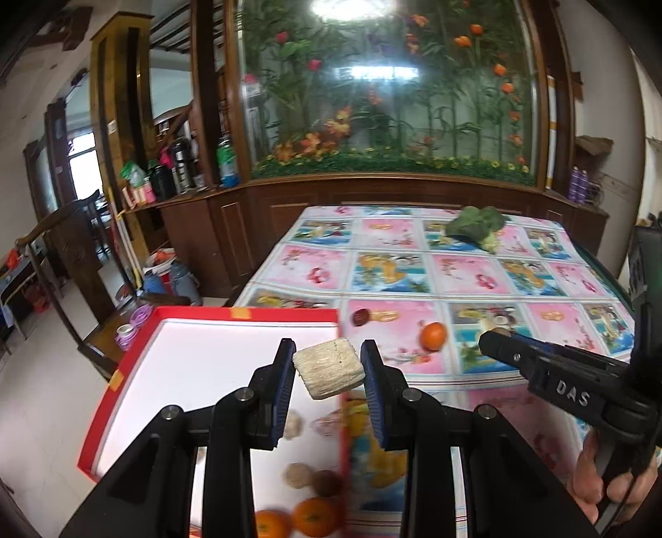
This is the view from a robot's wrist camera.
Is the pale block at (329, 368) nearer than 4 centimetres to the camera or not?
No.

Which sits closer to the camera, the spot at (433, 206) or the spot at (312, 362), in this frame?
spot at (312, 362)

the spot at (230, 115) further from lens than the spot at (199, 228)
No.

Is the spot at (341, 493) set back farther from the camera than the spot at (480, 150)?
No.

